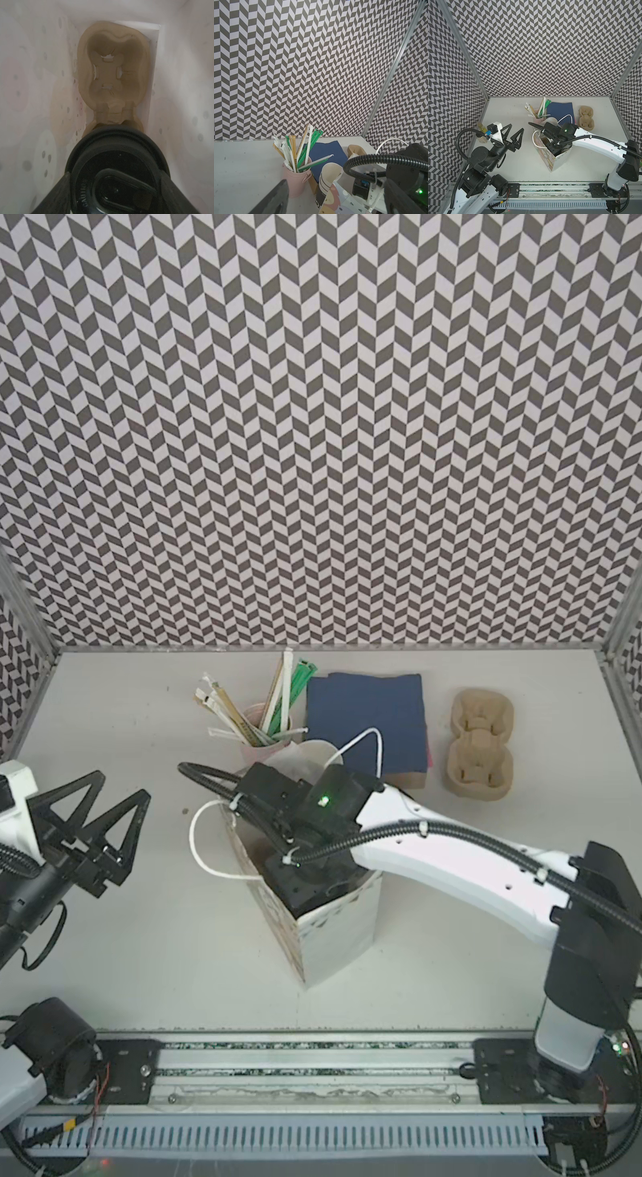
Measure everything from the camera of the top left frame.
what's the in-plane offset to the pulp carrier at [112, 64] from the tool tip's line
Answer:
0.4 inches to the right, then 2.3 inches up
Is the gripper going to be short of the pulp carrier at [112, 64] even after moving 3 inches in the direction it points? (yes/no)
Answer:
Yes
